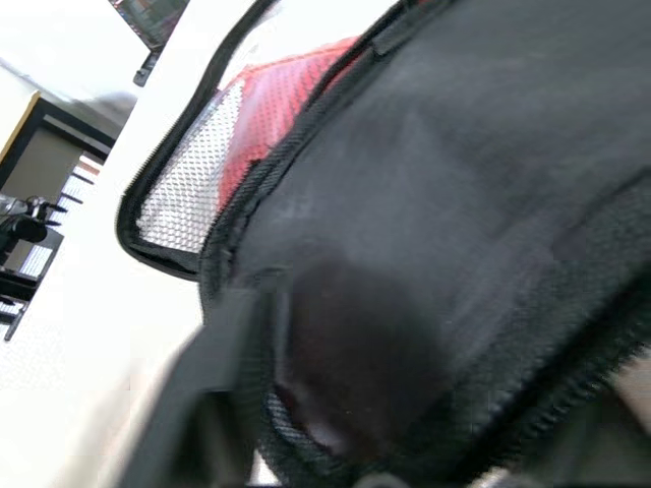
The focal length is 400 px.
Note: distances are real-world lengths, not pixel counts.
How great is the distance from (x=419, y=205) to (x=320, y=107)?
0.06 meters

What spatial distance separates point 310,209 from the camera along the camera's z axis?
0.388 ft

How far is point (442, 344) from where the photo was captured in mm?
77

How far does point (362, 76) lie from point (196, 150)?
0.10m

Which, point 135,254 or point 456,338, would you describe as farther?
point 135,254

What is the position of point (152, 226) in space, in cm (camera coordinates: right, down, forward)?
(-9.1, -1.0, 20.9)

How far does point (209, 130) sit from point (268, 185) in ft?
0.28

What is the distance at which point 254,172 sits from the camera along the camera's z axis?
5.31 inches

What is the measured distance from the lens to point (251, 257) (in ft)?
0.40

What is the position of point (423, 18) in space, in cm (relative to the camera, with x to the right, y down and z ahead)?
(3.6, -8.2, 14.4)

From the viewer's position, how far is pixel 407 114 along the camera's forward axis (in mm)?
113

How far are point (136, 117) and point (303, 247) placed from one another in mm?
530

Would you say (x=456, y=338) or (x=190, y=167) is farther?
(x=190, y=167)

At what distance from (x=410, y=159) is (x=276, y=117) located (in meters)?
0.08

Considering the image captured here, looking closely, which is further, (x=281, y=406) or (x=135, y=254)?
(x=135, y=254)

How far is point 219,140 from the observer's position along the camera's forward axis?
0.625 ft

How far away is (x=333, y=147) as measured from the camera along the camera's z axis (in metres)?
0.13

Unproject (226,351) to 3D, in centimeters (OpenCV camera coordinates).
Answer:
(-1.6, 1.8, 6.7)

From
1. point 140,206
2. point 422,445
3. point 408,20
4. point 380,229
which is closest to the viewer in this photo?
point 422,445

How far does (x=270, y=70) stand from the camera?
0.19 meters

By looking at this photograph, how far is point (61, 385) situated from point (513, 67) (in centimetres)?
38.5

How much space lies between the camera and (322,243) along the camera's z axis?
0.355 feet

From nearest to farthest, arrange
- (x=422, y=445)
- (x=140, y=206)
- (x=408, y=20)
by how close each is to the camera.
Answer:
(x=422, y=445) → (x=408, y=20) → (x=140, y=206)
